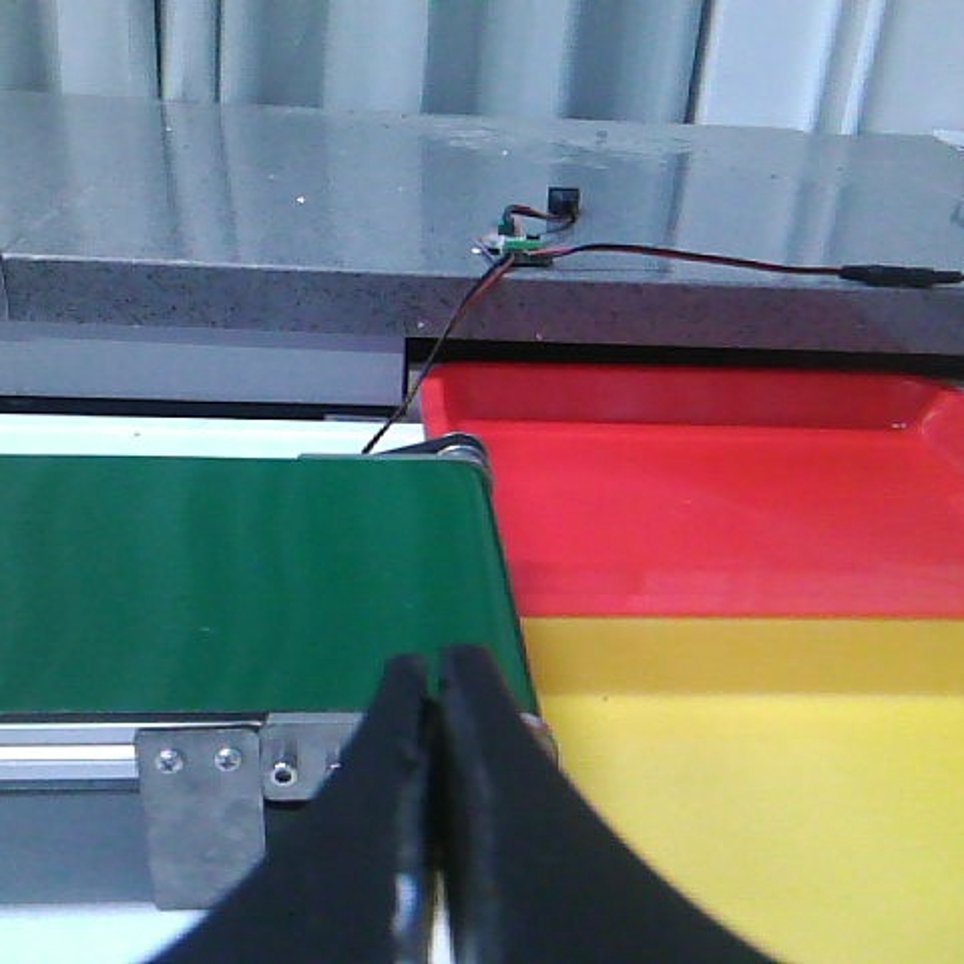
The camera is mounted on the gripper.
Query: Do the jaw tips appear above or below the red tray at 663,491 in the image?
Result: below
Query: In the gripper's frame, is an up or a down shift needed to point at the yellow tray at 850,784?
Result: down
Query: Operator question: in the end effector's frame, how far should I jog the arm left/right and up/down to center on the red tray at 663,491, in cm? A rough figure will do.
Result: right: 13 centimeters, then down: 13 centimeters
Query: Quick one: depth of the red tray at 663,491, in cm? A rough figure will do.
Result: 53 centimeters
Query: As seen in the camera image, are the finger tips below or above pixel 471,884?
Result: above
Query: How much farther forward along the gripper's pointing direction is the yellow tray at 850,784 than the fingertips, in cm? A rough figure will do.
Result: 18 centimeters
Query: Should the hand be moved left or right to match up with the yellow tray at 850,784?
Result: right
